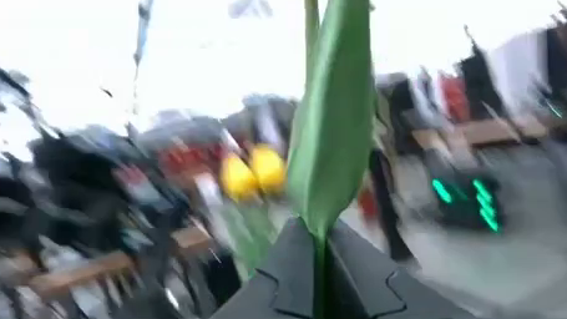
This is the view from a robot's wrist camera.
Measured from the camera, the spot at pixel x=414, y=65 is 380.0 centimeters away.
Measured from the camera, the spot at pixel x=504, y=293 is 221.9 centimeters away.
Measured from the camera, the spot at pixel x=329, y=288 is 8.4 centimeters away.
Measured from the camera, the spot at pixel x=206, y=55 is 331.5 centimeters away.
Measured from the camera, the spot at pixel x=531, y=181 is 329.6 centimeters away.
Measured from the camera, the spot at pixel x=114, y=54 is 318.1 centimeters away.
